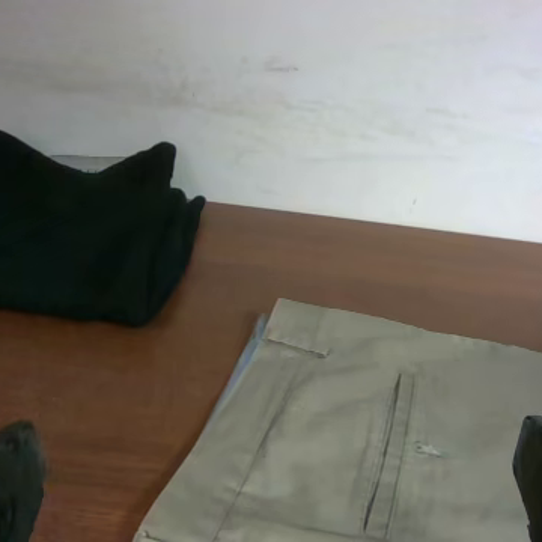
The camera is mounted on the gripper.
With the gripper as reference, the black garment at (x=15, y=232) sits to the left.
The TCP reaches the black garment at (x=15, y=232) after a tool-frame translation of 25.0 centimeters left, 9.4 centimeters down and 35.2 centimeters forward.
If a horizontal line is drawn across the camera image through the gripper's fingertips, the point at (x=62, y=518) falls below it.
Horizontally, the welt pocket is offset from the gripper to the right.
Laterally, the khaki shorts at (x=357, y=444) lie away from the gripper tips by 4.8 centimeters right.
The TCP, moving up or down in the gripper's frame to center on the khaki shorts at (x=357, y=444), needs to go 16.7 centimeters down.
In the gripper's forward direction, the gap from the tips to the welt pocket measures 12.1 centimeters.
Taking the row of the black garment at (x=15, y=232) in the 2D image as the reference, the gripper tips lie below it.
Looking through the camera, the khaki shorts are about 31.5 centimeters away.
